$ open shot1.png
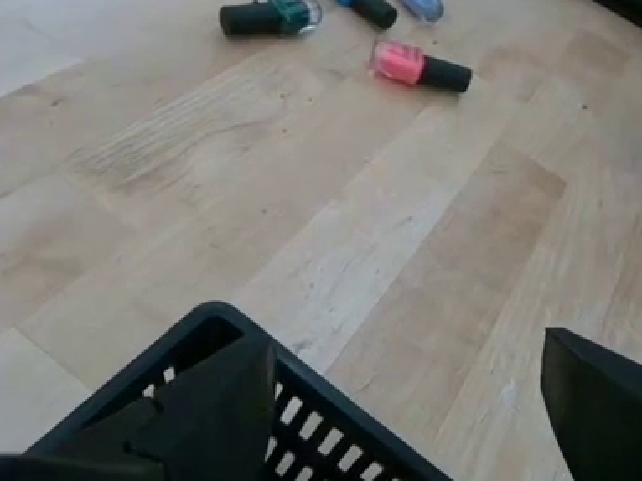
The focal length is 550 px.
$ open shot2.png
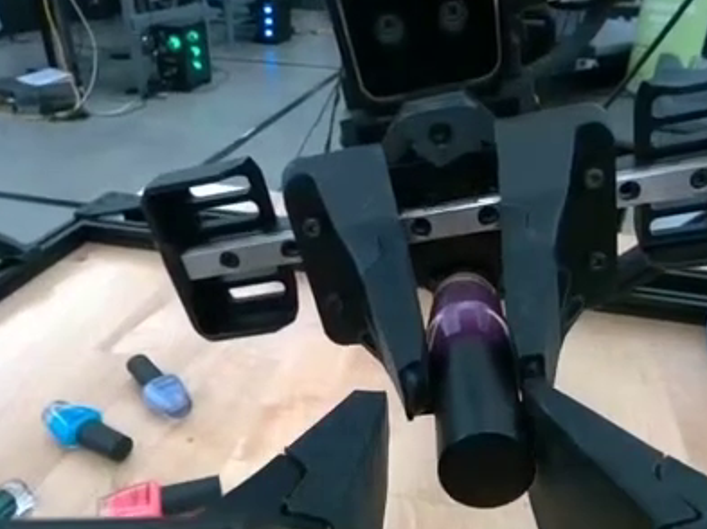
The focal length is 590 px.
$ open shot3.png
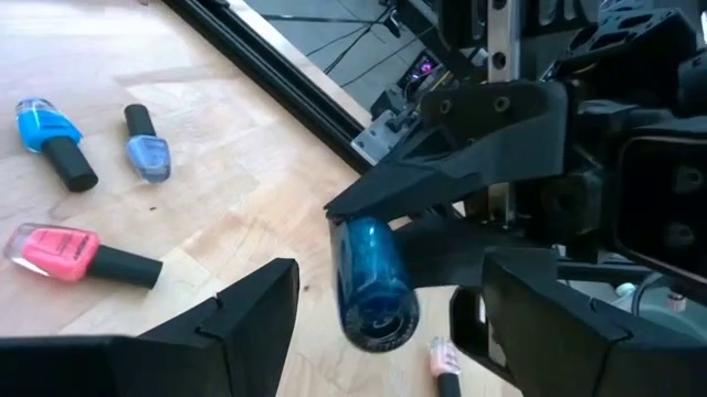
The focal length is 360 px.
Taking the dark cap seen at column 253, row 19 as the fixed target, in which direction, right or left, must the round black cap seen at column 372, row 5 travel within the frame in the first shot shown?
Left.
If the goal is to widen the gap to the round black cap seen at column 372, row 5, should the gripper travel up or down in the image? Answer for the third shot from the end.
Down.
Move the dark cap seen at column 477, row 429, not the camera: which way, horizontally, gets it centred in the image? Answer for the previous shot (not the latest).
Left.
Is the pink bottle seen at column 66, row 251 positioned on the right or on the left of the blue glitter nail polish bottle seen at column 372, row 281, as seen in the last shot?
Left.
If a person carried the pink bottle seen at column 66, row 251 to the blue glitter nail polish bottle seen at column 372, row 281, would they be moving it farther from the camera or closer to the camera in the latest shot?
Closer.
